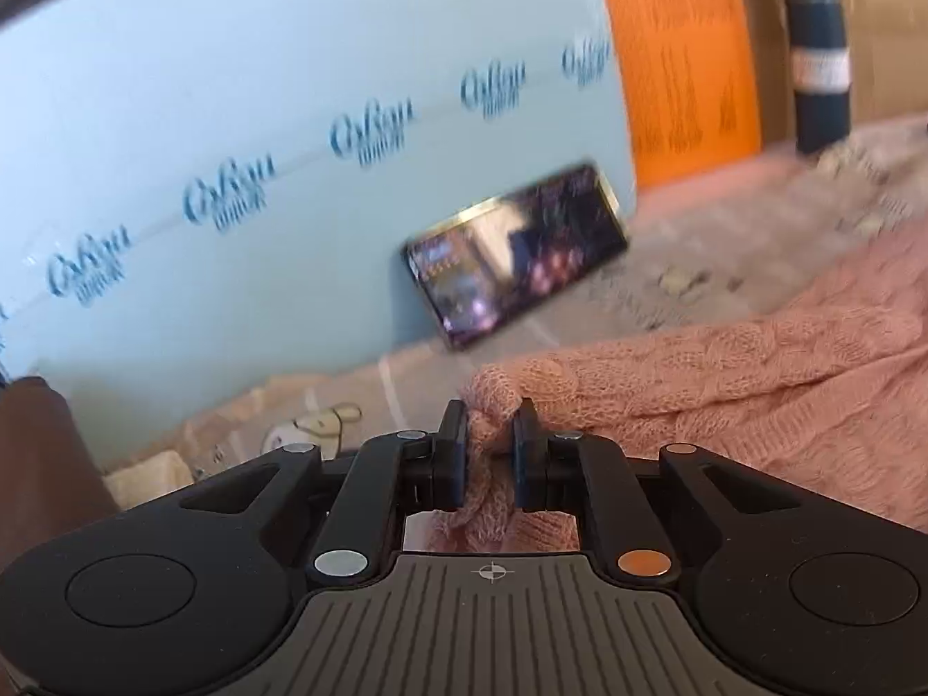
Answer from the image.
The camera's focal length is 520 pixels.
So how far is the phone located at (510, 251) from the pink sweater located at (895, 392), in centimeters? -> About 24.1 centimeters.
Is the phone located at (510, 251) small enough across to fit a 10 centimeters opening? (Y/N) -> Y.
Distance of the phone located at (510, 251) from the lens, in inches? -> About 13.2 inches.
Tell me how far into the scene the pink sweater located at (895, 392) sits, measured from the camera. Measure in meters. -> About 0.175 meters.
